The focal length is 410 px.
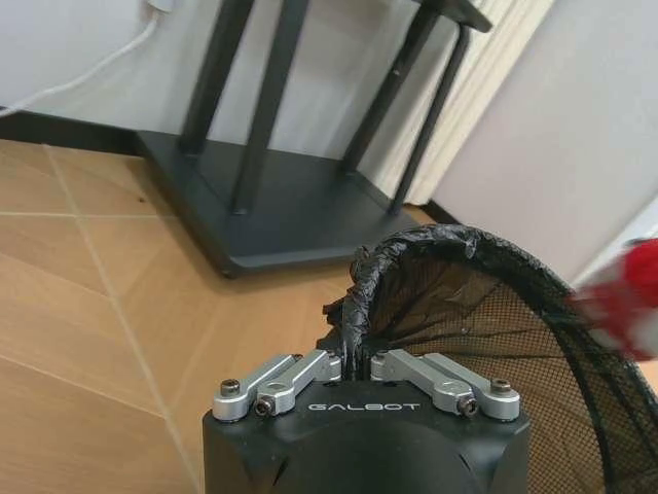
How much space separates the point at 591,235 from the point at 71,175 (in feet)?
4.463

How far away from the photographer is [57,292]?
1.755 feet

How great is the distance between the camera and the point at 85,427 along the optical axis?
424mm

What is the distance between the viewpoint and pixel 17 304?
1.626 feet

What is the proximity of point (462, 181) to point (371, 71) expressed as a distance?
1.747ft

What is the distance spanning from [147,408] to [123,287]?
0.667 feet

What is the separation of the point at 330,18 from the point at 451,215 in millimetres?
811

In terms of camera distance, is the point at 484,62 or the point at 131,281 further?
the point at 484,62

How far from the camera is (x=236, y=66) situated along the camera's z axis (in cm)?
91.6

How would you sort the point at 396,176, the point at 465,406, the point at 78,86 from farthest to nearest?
1. the point at 396,176
2. the point at 78,86
3. the point at 465,406

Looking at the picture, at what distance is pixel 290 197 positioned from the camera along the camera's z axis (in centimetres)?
91.0

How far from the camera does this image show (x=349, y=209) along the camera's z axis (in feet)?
3.332

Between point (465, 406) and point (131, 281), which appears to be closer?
point (465, 406)

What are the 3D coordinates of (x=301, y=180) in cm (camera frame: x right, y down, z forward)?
(-7.5, -18.1, 102.4)

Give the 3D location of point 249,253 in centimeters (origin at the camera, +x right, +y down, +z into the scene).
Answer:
(-13.4, 0.2, 66.2)

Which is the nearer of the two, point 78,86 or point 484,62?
point 78,86

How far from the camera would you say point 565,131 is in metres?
1.241

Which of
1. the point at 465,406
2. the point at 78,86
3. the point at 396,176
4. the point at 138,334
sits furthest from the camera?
the point at 396,176

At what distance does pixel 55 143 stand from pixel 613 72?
4.711 ft

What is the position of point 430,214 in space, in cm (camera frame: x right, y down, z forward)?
(38.0, -14.5, 155.6)

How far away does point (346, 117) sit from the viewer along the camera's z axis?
1.246 m

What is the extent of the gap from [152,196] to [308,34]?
53.9 cm

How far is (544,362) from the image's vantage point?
27.1 centimetres
